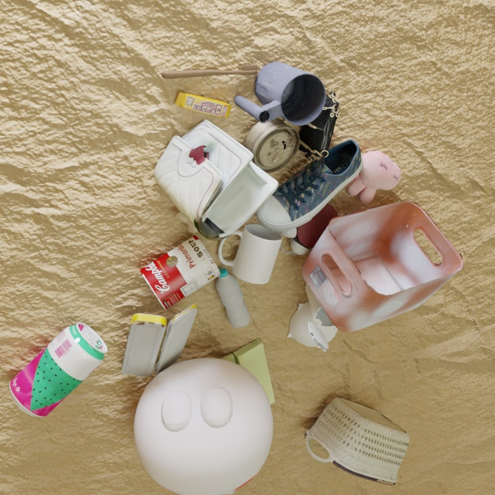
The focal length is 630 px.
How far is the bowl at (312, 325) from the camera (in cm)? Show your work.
Edges: (292, 315), (333, 338)
Real span ≈ 10.3 cm
Span in pixels = √((333 − 292)² + (338 − 315)²) = 47 px
Depth = focal length × real span ÷ span in pixels = 630 × 10.3 ÷ 47 = 138.1 cm
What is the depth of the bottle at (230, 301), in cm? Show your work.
Edges: (220, 268), (244, 327)
Real span ≈ 12.3 cm
Span in pixels = √((244 − 220)² + (327 − 268)²) = 64 px
Depth = focal length × real span ÷ span in pixels = 630 × 12.3 ÷ 64 = 121.1 cm
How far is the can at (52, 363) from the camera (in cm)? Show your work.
Edges: (19, 406), (96, 332)
Real span ≈ 18.7 cm
Span in pixels = √((96 − 19)² + (406 − 332)²) = 107 px
Depth = focal length × real span ÷ span in pixels = 630 × 18.7 ÷ 107 = 110.1 cm
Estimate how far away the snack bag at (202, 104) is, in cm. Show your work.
Edges: (176, 98), (230, 110)
Real span ≈ 9.2 cm
Span in pixels = √((230 − 176)² + (110 − 98)²) = 55 px
Depth = focal length × real span ÷ span in pixels = 630 × 9.2 ÷ 55 = 105.4 cm
